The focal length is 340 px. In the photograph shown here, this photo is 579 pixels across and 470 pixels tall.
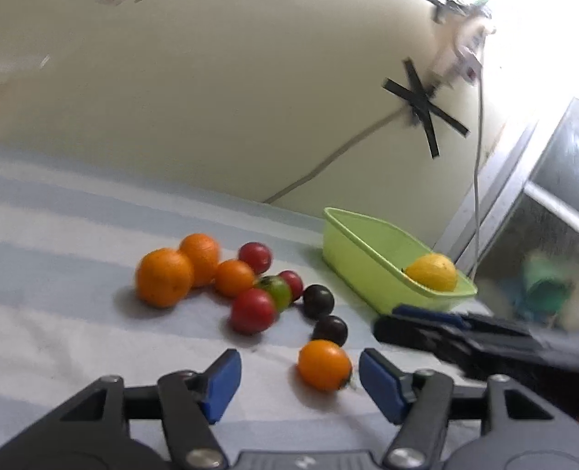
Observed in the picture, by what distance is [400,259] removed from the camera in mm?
487

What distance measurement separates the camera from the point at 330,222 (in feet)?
1.250

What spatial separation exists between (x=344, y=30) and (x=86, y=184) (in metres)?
0.398

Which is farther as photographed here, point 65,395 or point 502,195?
point 502,195

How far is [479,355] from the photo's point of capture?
6.09 inches

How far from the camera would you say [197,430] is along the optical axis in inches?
2.59

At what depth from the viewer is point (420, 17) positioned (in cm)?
44.8

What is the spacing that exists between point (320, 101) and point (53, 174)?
0.373 metres

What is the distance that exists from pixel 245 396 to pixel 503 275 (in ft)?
2.211

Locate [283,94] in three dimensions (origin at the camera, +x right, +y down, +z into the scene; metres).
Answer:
(-0.010, -0.202, 0.458)

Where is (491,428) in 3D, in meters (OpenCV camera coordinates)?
(0.045, 0.042, 0.057)

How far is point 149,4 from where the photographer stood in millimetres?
328

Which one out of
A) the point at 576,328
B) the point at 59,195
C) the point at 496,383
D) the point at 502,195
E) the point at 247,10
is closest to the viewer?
the point at 496,383

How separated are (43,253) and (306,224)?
1.201 ft

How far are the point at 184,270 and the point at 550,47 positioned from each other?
2.974ft

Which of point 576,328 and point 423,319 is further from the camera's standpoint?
point 576,328

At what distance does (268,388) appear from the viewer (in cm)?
19.3

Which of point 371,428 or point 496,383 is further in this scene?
point 371,428

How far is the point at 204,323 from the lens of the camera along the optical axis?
22.2cm

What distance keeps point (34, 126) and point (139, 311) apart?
13.39 inches

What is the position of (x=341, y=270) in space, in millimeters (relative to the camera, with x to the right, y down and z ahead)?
(58, 39, 375)

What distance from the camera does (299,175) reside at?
53.6 cm

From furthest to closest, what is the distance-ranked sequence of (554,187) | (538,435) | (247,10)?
(554,187), (247,10), (538,435)
